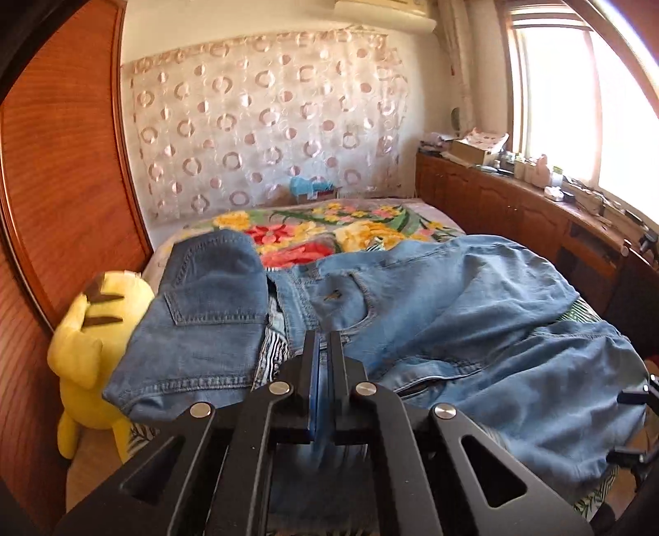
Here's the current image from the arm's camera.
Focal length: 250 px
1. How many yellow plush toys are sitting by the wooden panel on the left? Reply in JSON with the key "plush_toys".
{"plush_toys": 1}
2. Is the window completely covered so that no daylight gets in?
No, daylight is coming in.
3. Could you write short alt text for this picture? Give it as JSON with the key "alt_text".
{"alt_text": "A black gripper reaches toward blue denim clothing spread out in a bedroom with patterned bedding and wooden furniture."}
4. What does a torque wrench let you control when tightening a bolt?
How much turning force is applied
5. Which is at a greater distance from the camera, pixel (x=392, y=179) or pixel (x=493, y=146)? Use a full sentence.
Checking pixel (x=392, y=179) against pixel (x=493, y=146), the farther from the camera turns out to be pixel (x=392, y=179).
